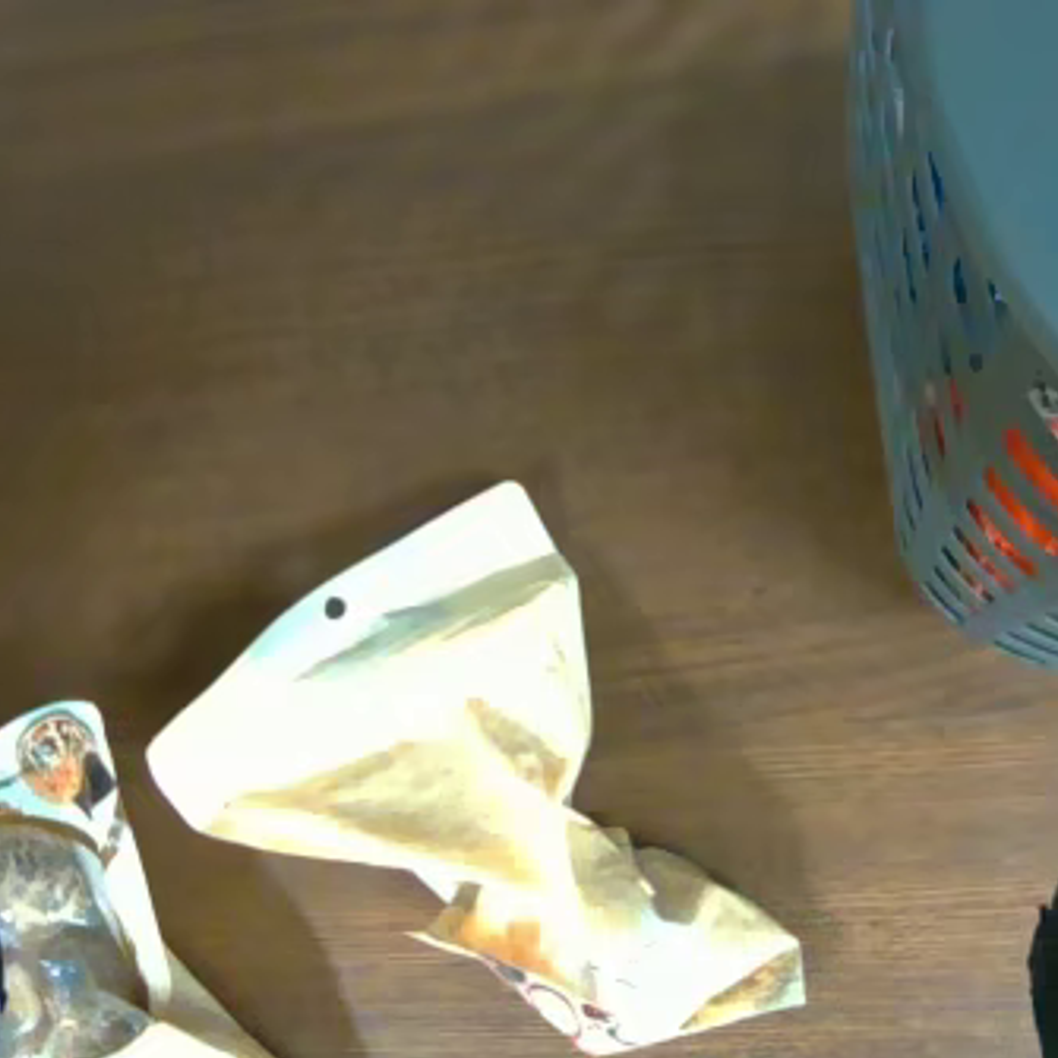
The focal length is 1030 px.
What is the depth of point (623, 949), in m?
0.29
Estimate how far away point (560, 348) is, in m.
0.40
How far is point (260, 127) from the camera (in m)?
0.45
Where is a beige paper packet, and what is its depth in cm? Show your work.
Position in the image: (383, 743)
Edges: (315, 594), (592, 1050)
Apparent size = sqrt((592 - 315)**2 + (1050 - 594)**2) = 534 px
Real size ~ 16.8 cm
Distance = focal length * real size / apparent size = 1030 * 16.8 / 534 = 32.4 cm
